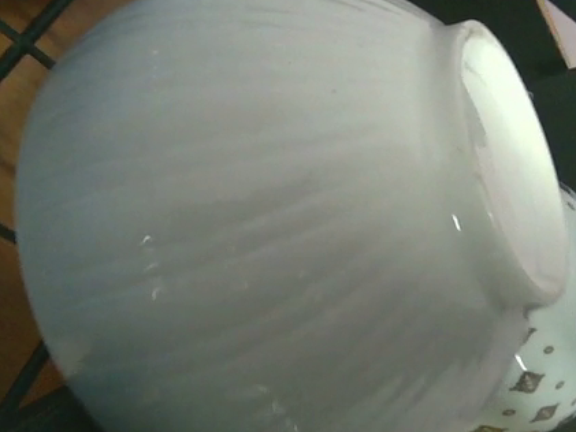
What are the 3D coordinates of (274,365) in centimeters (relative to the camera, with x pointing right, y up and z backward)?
(-0.2, -2.0, -7.4)

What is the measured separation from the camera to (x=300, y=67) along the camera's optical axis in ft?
0.250

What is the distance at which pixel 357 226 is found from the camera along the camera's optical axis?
0.240 feet

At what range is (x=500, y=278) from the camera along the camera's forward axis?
3.14 inches

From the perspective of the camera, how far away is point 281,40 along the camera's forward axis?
0.078 metres

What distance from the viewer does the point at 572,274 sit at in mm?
174

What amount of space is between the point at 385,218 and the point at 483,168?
0.019m

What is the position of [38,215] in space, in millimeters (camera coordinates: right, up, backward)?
(-36, 0, -82)

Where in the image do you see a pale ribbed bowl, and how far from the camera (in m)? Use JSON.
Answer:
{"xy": [264, 231], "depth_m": 0.072}

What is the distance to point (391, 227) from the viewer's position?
74 mm

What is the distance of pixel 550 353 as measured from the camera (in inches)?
6.69

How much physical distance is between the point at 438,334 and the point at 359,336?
0.044 feet

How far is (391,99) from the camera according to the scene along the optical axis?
0.078 m

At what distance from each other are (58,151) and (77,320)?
2.5 cm

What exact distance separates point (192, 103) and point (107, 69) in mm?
16
